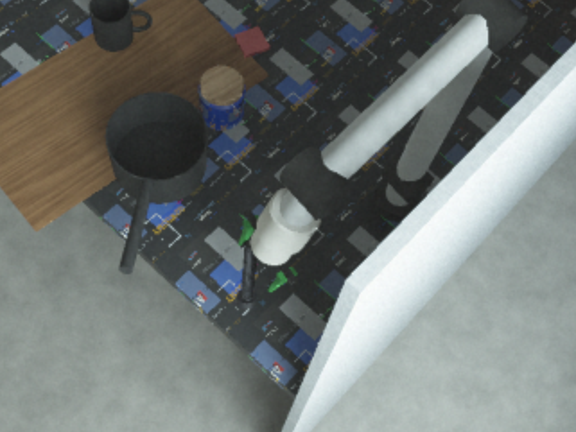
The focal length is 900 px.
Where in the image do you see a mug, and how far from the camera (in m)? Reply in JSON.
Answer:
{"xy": [113, 11], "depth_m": 1.680}

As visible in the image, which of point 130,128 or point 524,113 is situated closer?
point 524,113

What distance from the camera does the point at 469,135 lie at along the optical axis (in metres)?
1.672

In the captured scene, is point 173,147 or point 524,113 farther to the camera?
point 173,147

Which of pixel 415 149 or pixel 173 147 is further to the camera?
pixel 173 147

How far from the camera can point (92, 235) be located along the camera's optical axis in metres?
2.265

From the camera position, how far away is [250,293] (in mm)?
1334

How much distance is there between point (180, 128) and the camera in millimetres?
1621

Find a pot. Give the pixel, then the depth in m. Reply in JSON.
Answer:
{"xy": [155, 151], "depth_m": 1.597}

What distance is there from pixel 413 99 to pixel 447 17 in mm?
752

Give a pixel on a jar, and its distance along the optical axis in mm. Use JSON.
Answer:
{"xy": [221, 97], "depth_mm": 1544}

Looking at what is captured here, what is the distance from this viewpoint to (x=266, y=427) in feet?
6.920

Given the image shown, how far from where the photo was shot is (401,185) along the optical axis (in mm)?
1484

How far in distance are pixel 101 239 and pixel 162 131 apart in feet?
2.372

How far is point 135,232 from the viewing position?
1415 mm

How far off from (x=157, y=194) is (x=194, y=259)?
12.6 centimetres

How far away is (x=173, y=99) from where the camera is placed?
1552 millimetres

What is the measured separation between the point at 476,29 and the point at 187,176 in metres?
0.587

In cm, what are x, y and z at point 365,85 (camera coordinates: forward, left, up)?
(169.7, -14.6, 24.7)

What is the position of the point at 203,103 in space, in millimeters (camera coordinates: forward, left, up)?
(1563, 146, 196)
